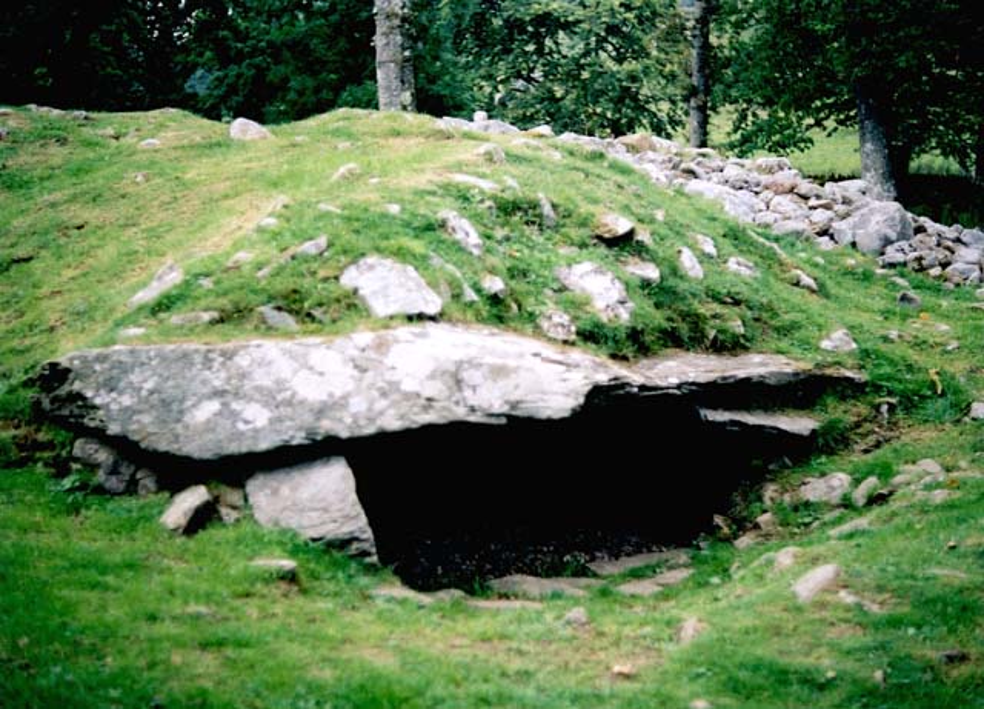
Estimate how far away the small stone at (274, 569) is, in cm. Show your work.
Endpoints: (250, 561), (298, 577)
Actual size ≈ 42.7 cm
Size in the image = √((298 − 250)² + (577 − 561)²) = 51 px
Focal length ≈ 900 px
Distance from the camera = focal length × actual size / size in the image = 900 × 42.7 / 51 = 753.5 cm
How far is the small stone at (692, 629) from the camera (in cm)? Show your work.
Endpoints: (699, 619), (677, 642)
Actual size ≈ 25.4 cm
Size in the image = √((699 − 677)² + (642 − 619)²) = 32 px
Distance from the camera = focal length × actual size / size in the image = 900 × 25.4 / 32 = 714.4 cm
